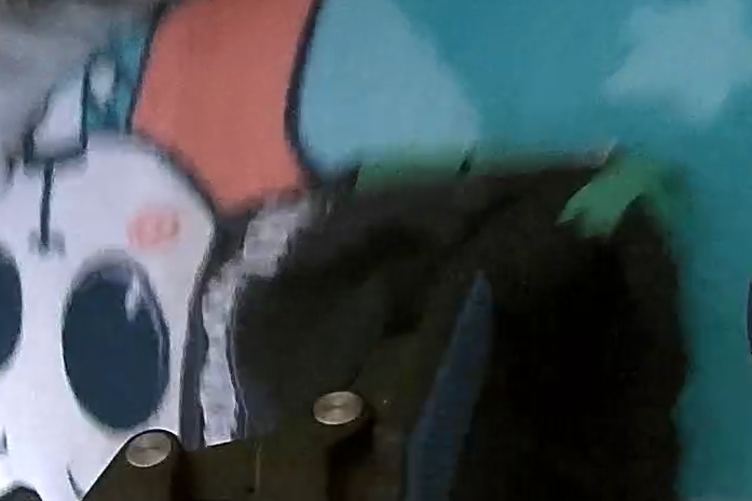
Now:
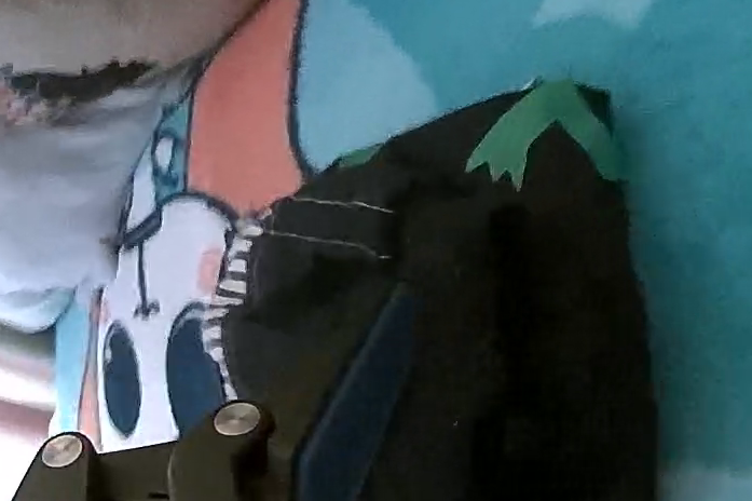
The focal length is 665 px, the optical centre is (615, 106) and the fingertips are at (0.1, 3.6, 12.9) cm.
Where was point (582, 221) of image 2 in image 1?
[642, 281]
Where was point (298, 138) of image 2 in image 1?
[297, 120]
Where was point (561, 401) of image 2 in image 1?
[601, 427]
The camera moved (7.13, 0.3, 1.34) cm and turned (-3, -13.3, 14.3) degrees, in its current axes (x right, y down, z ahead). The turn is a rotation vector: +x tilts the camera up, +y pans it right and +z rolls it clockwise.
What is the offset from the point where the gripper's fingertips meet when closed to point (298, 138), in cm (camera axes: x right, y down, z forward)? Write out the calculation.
Match in image 1: (297, 120)
Lens distortion: large, but it has little effect on this depth
Corrected for the turn = (297, 120) rotated by (3, 13.3, -14.3) degrees = (477, 139)
Shift in x = 477 - 298 = 179 px
Pixels from centre = 477 - 615 = -138 px
Depth = (focal length · move right - pixels from centre · move ahead) / shift = (665 · 7.13 - (-138) · 1.34) / 179 = (4741.45 - (-184.92)) / 179 = 4926.37 / 179 = 27.5 cm
Right of the camera ≈ -14.3 cm
Down from the camera ≈ 1.5 cm
From the fingertips = (right, down, depth) - fingertips = (-14.3, 1.5, 27.5) - (0.1, 3.6, 12.9) = (-14.4, -2.1, 14.6) cm
Between the fingers? no
